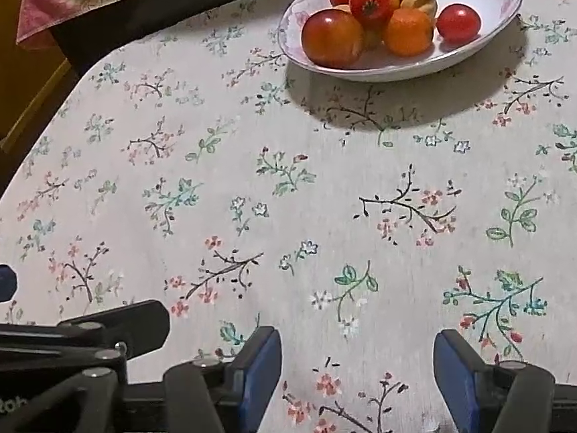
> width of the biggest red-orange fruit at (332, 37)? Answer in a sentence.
A gripper closing on the biggest red-orange fruit at (332, 37) needs an opening of about 0.042 meters.
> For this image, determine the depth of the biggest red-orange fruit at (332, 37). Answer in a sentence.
The scene depth at the biggest red-orange fruit at (332, 37) is 0.307 meters.
